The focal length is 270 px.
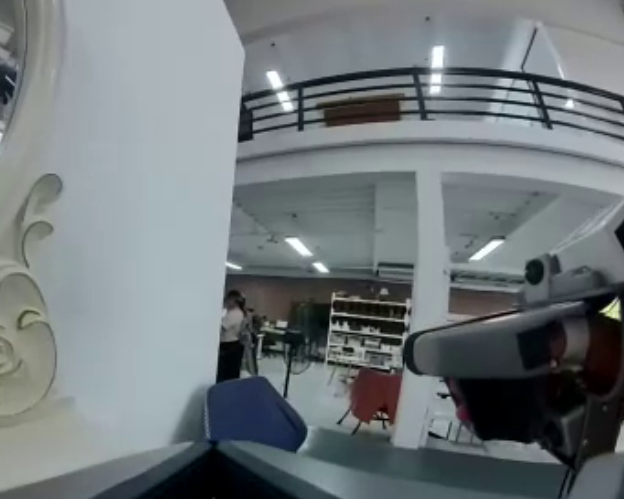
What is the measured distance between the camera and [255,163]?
2.85 m

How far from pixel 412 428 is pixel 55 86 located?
2.66 m

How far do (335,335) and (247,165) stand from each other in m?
3.62

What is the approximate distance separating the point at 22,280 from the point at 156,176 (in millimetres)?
351

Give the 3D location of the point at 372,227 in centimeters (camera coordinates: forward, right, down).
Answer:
(399.8, 81.7, -30.2)

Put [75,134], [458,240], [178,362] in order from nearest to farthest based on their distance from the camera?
[75,134] < [178,362] < [458,240]

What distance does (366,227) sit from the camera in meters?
4.00

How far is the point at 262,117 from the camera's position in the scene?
317.2 centimetres

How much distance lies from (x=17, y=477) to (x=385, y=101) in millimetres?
3351

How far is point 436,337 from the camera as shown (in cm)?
15.5

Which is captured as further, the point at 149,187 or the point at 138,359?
the point at 149,187

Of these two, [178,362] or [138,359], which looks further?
[178,362]

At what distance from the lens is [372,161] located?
2.54m

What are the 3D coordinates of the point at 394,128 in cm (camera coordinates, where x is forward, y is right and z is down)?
(249.9, 73.7, -103.6)

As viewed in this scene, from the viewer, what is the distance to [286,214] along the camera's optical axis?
3810 mm

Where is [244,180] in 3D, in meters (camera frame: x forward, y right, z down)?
(2.858, -0.663, -0.737)

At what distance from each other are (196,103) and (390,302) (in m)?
5.23

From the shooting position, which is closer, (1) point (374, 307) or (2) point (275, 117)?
(2) point (275, 117)

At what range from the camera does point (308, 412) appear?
9.480 feet

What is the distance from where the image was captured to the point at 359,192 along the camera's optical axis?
3.03 metres

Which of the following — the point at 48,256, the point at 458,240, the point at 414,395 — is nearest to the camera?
the point at 48,256

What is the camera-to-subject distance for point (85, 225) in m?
0.33

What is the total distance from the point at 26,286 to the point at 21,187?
115 millimetres
